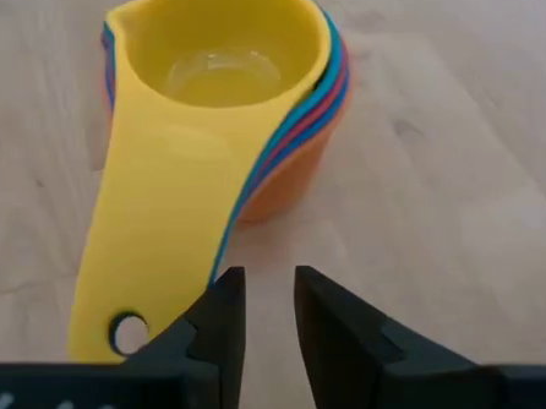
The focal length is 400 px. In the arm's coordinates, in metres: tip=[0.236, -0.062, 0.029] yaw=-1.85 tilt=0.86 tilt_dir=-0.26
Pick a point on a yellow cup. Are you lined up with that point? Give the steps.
Yellow cup: pixel (220, 53)
Going straight down, the gripper lands at: (259, 318)
Offset right in the image ≈ -0.014 m
Offset up in the image ≈ 0.086 m
Image right, in the arm's axes = (cos(yaw), sin(yaw)) = (cos(-1.85), sin(-1.85)) = (-0.276, -0.961)
Image up, in the arm's axes = (-sin(yaw), cos(yaw)) = (0.961, -0.276)
Move = offset right × image right + offset up × image up = -0.014 × (-0.276, -0.961) + 0.086 × (0.961, -0.276) = (0.087, -0.010) m
Target = tip + move = (0.236, -0.062) + (0.087, -0.010) = (0.323, -0.072) m
Length of the move = √(0.087² + (-0.010)²) = 0.088 m
Lined up (within 0.02 m)? 0.088 ≥ 0.02, so no
